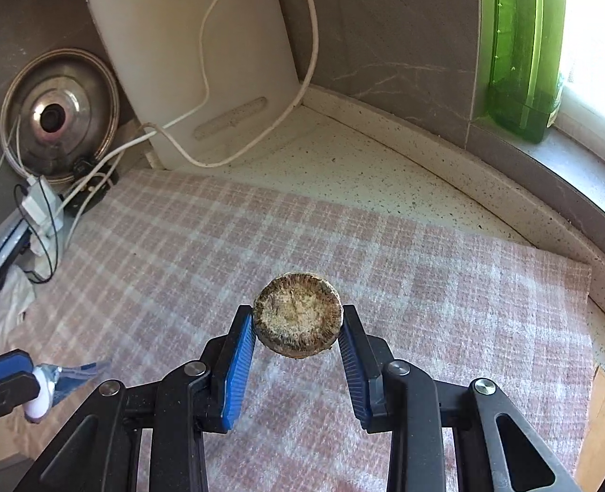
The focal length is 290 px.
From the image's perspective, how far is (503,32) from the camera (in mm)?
181

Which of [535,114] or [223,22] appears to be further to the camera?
[223,22]

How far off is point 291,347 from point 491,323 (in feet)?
0.60

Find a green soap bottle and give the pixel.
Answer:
(528, 37)

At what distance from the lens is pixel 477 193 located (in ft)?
0.95

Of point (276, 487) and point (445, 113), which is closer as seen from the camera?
point (276, 487)

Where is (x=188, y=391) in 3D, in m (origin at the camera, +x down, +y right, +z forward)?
(0.041, -0.032, 0.070)

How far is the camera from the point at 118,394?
0.06 m

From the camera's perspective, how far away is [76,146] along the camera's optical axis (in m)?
0.45

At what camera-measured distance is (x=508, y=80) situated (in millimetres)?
216

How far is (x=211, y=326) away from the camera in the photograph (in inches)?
9.87

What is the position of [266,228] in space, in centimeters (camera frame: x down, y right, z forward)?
(-1.9, -3.8, 31.2)

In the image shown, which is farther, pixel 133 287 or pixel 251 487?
pixel 133 287

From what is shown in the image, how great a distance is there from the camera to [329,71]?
0.40 m

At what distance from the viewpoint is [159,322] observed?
260 mm

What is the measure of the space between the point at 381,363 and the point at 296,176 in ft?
1.03

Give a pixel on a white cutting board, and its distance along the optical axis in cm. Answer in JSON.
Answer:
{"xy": [194, 46], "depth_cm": 32.9}

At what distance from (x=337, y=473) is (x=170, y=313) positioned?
210mm

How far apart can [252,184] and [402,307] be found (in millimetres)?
243
